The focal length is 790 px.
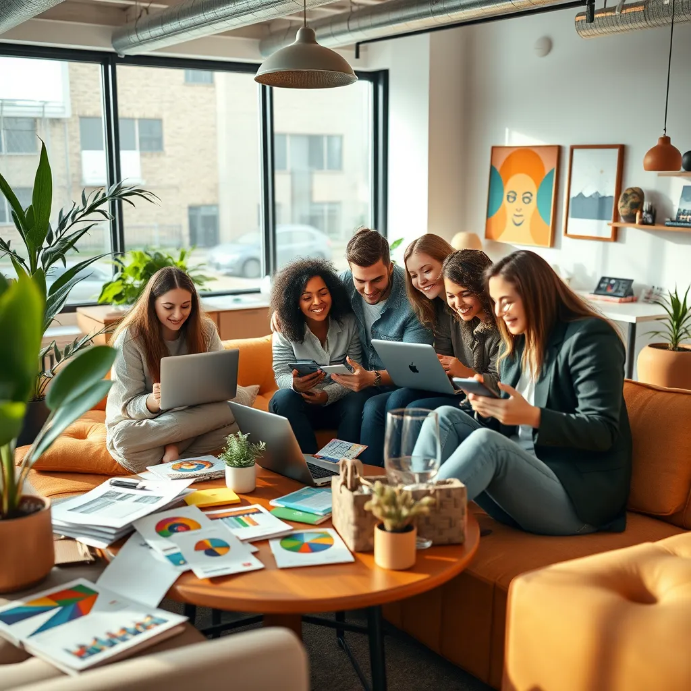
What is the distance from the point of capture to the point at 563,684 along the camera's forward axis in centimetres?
172

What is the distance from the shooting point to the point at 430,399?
10.1ft

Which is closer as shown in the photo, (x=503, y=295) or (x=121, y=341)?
(x=503, y=295)

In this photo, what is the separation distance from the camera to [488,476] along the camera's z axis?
218cm

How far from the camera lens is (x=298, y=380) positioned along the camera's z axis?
3.28 m

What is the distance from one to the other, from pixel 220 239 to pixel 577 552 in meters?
5.00

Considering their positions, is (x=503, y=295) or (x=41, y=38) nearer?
(x=503, y=295)

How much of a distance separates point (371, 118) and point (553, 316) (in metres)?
5.16

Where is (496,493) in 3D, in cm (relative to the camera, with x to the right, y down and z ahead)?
(44, 43, 227)

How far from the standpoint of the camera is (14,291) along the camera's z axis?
1.62m

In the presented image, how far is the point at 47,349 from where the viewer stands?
3.40 metres

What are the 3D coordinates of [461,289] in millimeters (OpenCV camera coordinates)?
(417, -201, 2834)

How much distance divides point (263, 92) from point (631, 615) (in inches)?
227

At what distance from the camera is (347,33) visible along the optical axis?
18.5ft

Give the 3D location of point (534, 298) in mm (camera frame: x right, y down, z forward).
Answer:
(567, -141, 2363)

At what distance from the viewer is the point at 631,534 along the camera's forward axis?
7.61 feet

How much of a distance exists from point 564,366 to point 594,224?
3.81 meters

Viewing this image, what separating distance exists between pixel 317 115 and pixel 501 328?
4898 millimetres

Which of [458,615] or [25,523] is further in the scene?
[458,615]

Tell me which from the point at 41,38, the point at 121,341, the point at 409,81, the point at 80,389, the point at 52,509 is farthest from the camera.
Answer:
the point at 409,81

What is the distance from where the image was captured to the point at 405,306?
11.0ft

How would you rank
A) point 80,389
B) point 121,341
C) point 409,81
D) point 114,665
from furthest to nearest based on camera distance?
point 409,81 → point 121,341 → point 80,389 → point 114,665

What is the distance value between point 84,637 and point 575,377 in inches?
59.1
